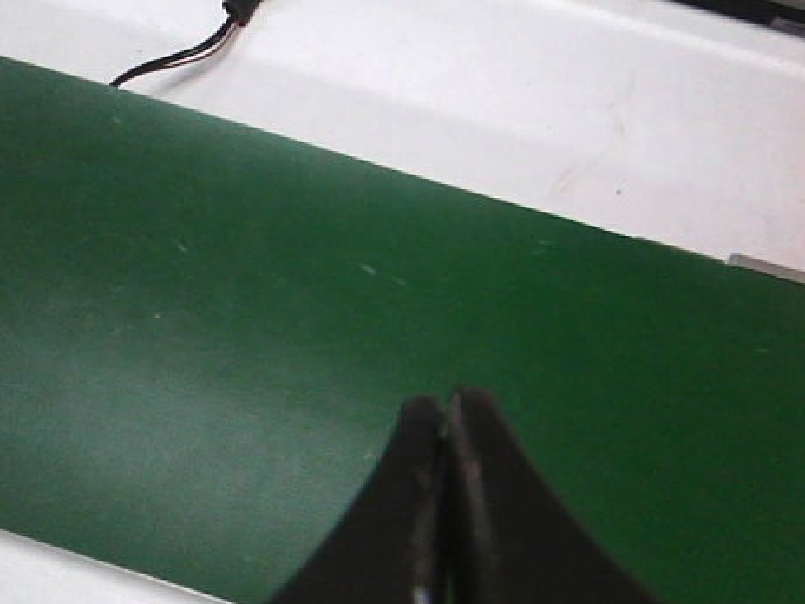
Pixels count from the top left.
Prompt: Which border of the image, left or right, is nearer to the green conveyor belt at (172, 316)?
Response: Left

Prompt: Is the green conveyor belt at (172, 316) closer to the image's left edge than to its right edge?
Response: Yes

